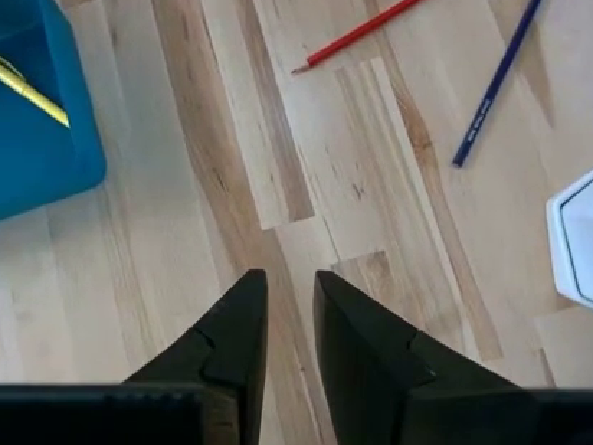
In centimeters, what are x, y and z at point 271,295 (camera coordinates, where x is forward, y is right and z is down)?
(37.8, -2.1, 5.9)

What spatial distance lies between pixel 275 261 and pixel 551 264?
0.211 meters

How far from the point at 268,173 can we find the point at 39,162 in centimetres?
20.5

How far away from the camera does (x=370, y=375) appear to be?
0.070m

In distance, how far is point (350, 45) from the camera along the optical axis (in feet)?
1.300

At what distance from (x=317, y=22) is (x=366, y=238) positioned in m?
0.189

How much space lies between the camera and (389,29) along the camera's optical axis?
0.396 meters

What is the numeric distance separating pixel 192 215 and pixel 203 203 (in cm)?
1.4

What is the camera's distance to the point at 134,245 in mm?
385

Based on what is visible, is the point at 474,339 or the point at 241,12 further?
the point at 241,12

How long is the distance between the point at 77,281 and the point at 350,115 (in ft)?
0.885

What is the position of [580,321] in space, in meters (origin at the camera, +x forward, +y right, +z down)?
(0.367, 0.211, 0.074)

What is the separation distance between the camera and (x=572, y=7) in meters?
0.391

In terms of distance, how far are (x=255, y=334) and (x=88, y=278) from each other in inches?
13.88

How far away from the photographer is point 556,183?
14.88 inches

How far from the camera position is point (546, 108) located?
384mm

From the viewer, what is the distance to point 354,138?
15.28 inches

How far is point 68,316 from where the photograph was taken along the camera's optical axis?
1.250 feet

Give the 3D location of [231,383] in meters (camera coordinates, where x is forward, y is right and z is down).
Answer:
(0.061, -0.009, 0.021)

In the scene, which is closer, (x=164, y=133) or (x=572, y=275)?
(x=572, y=275)
